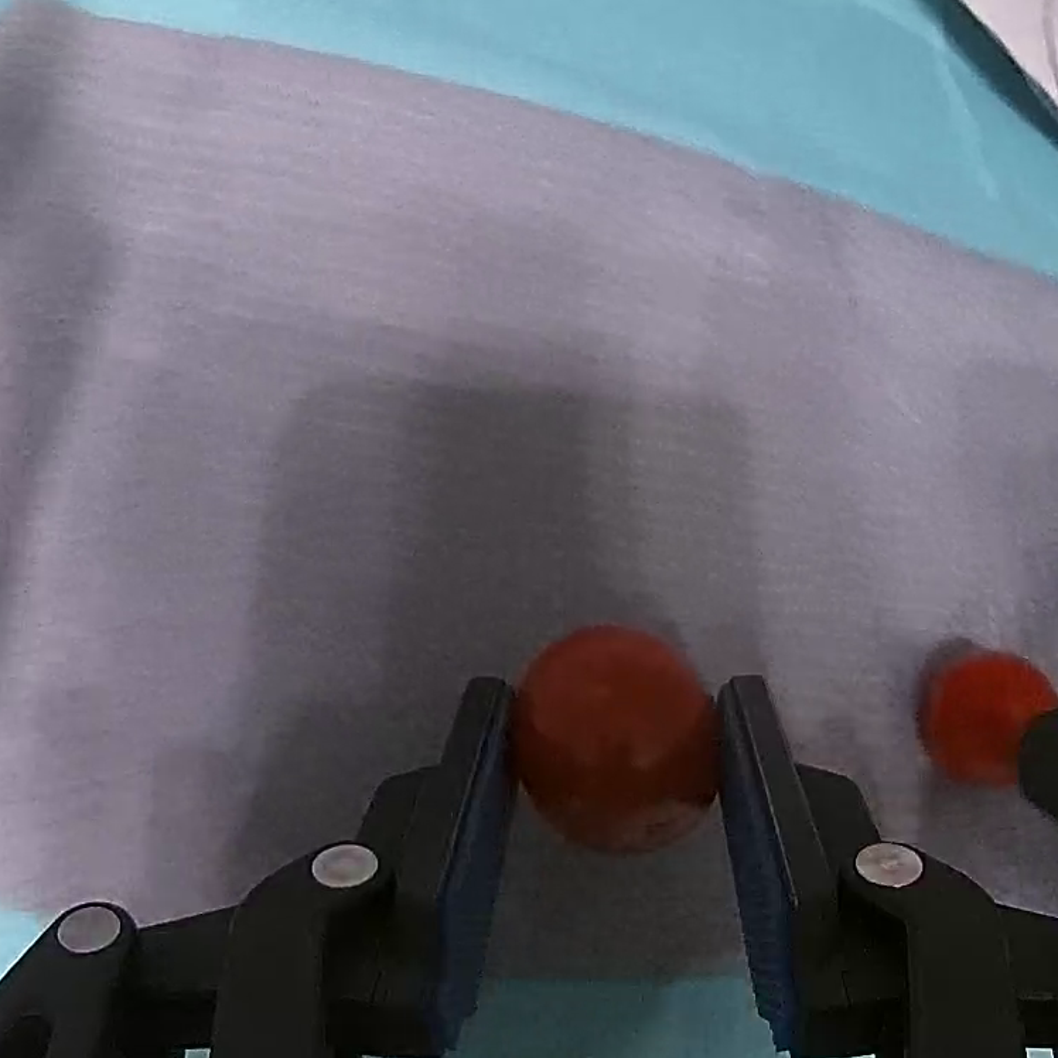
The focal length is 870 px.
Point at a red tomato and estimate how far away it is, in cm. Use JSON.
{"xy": [613, 717], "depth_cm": 10.8}
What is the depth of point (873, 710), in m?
0.167
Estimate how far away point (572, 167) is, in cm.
17.0
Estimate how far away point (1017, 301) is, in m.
0.205
